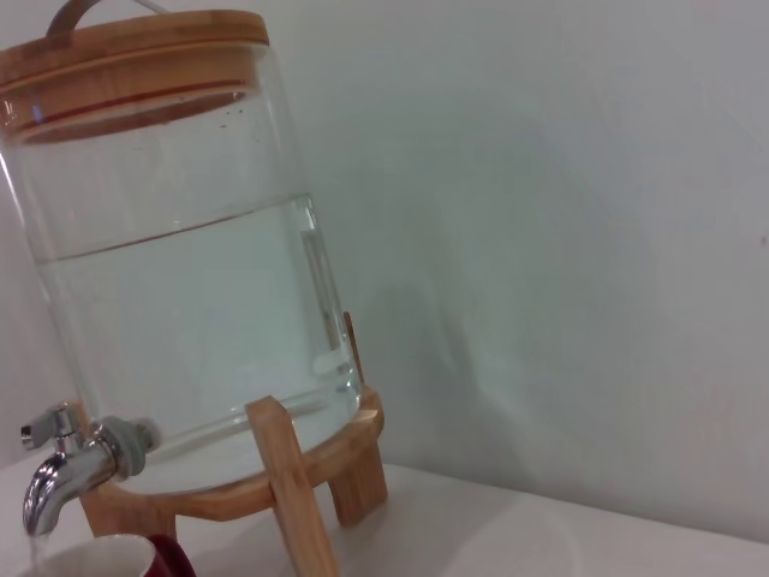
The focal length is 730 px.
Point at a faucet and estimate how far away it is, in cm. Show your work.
Location: (84, 462)
Opposite edges: (45, 413), (94, 486)
Size in the image = sqrt((94 - 45)^2 + (486 - 413)^2) = 88 px
Physical size ≈ 4.3 cm
Distance = focal length * physical size / size in the image = 730 * 4.3 / 88 = 35.7 cm
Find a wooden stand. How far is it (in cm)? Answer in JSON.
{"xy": [345, 462], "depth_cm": 37.9}
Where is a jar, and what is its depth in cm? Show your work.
Location: (150, 156)
Opposite edges: (40, 278), (313, 207)
Size in the image = sqrt((313 - 40)^2 + (278 - 207)^2) = 282 px
Physical size ≈ 14.0 cm
Distance = focal length * physical size / size in the image = 730 * 14.0 / 282 = 36.2 cm
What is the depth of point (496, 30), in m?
0.406
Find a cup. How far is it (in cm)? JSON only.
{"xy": [118, 555], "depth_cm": 36.8}
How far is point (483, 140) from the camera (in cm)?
43.4
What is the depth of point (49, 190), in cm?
34.4
